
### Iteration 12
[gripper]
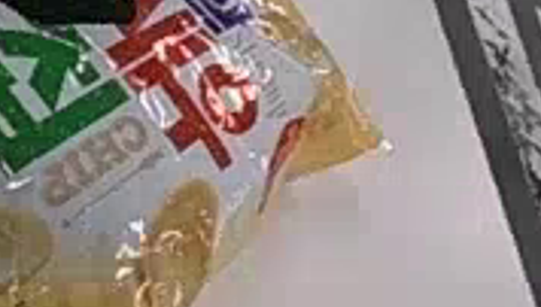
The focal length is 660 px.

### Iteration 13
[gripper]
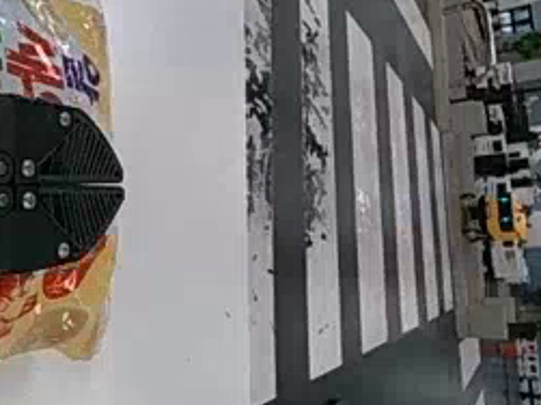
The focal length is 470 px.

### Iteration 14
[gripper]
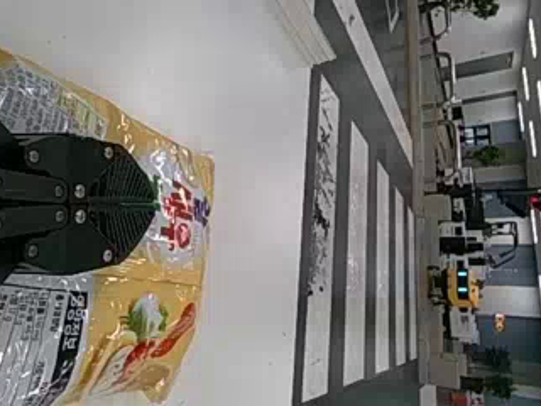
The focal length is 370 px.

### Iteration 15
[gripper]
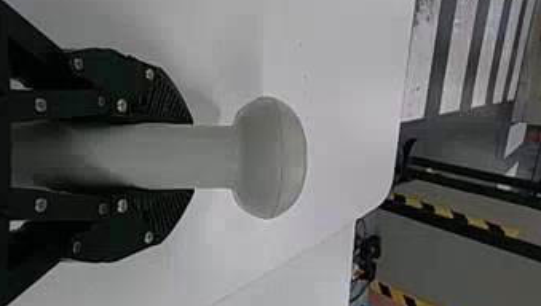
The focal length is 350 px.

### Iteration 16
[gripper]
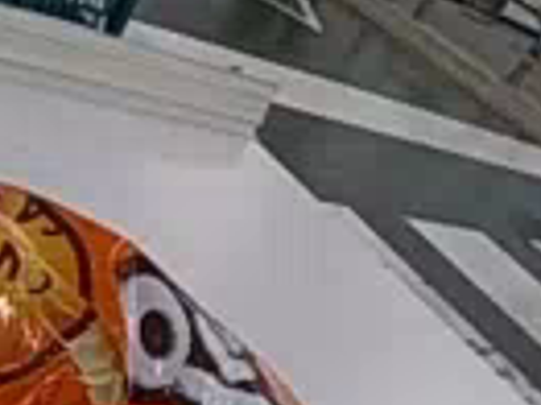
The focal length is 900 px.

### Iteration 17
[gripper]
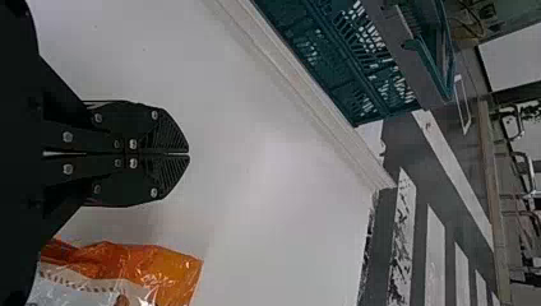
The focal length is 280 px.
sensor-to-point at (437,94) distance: 0.379 metres.
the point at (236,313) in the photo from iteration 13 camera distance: 0.410 metres.
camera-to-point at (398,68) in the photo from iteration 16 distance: 6.500 metres.
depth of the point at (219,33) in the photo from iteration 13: 0.422 metres.
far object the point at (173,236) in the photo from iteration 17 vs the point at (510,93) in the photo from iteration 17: The point at (510,93) in the photo from iteration 17.
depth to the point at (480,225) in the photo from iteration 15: 1.812 metres.
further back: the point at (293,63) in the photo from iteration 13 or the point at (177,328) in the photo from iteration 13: The point at (293,63) in the photo from iteration 13.
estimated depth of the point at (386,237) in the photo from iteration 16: 3.275 metres.
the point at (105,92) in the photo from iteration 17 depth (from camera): 0.220 metres.
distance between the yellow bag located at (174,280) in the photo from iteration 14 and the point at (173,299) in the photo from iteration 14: 0.011 metres.
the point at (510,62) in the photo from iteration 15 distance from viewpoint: 4.260 metres.
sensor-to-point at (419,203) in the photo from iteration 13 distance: 4.527 metres.
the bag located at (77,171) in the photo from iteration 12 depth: 0.227 metres.
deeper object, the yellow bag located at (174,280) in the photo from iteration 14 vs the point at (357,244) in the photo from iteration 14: The point at (357,244) in the photo from iteration 14.
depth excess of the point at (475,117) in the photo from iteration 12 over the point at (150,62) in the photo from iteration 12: 2.000 metres.
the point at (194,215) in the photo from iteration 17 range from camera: 0.257 metres.
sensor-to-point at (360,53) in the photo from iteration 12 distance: 0.496 metres.
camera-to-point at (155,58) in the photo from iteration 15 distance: 0.209 metres.
